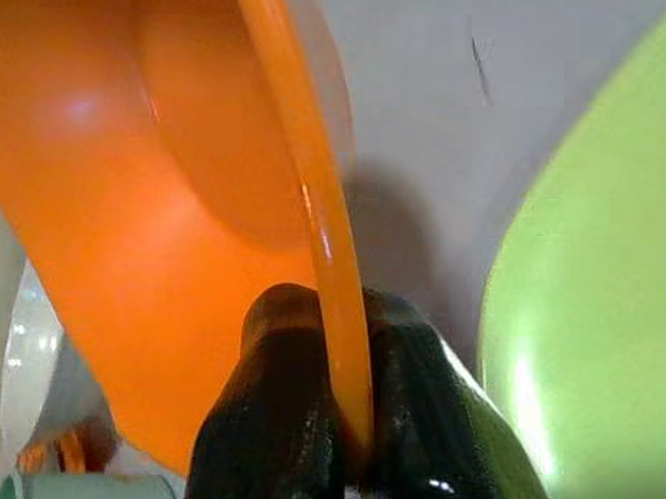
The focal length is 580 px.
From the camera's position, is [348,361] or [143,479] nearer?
[348,361]

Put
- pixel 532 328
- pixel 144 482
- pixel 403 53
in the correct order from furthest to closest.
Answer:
pixel 144 482 → pixel 403 53 → pixel 532 328

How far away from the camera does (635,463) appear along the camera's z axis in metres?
0.12

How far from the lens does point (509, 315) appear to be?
140mm

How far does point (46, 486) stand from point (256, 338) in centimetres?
25.4

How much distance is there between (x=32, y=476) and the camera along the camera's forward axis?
0.27 metres

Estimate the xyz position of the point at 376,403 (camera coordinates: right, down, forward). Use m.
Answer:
(0.005, 0.018, 0.068)

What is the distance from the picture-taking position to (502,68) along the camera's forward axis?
15.4cm

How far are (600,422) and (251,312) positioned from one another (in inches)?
3.29

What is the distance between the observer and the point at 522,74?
0.486 feet

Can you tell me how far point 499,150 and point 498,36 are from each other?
3.1cm

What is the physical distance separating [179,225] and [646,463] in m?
0.14

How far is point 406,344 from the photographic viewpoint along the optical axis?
0.07 metres

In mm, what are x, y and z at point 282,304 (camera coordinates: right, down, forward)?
(-7, 8, 81)

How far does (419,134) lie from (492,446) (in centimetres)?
12.4

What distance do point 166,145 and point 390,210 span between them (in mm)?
78

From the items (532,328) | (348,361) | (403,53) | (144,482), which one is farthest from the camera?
(144,482)

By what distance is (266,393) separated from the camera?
0.204ft

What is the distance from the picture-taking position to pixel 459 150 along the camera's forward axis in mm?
161

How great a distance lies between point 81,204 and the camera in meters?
0.20

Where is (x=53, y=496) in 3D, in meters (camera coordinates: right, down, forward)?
(-0.131, 0.117, 0.265)

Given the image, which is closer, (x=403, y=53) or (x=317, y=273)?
(x=317, y=273)

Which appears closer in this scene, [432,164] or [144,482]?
[432,164]
